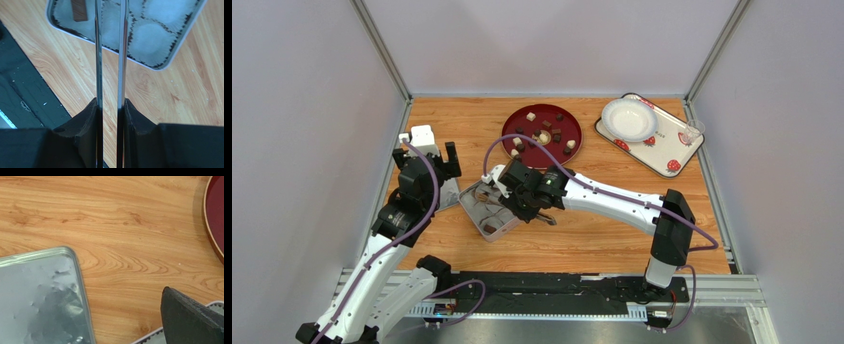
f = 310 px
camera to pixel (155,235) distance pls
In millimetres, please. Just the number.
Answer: 487
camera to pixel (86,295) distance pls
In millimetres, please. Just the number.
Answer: 433
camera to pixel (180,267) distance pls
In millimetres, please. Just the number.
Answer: 465
